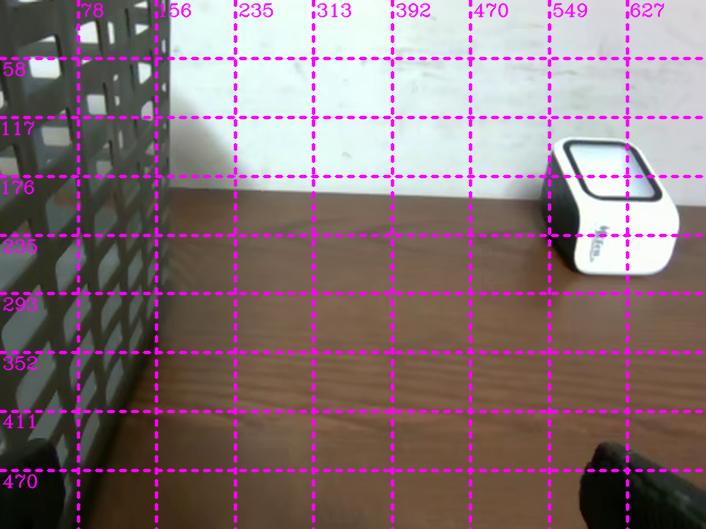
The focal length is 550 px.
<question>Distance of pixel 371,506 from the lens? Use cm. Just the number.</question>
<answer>28</answer>
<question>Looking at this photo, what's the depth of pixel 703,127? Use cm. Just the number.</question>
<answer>60</answer>
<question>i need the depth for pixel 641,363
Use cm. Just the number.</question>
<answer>39</answer>
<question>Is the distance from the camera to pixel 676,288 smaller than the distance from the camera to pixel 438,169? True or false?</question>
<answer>True</answer>
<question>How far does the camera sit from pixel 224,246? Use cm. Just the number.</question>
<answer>49</answer>
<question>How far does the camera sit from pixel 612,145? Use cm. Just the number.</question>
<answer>53</answer>
